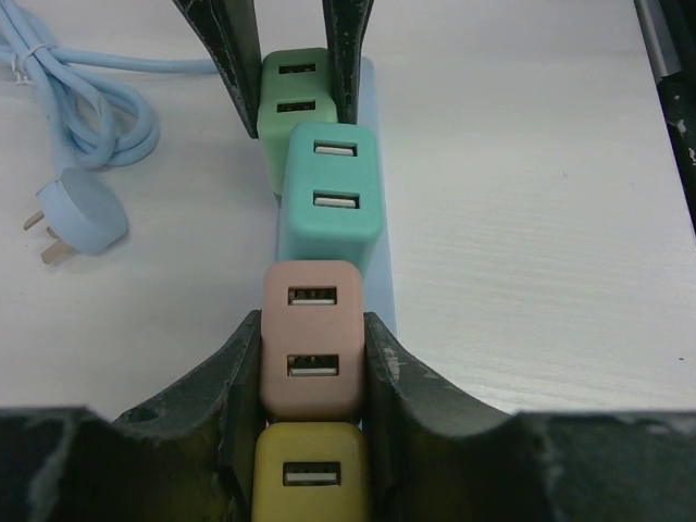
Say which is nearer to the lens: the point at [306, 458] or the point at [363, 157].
The point at [306, 458]
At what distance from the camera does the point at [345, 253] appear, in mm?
125 millimetres
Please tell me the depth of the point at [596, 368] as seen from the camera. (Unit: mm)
184 millimetres
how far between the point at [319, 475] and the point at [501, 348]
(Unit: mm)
111 millimetres
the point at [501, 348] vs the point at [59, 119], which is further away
The point at [59, 119]
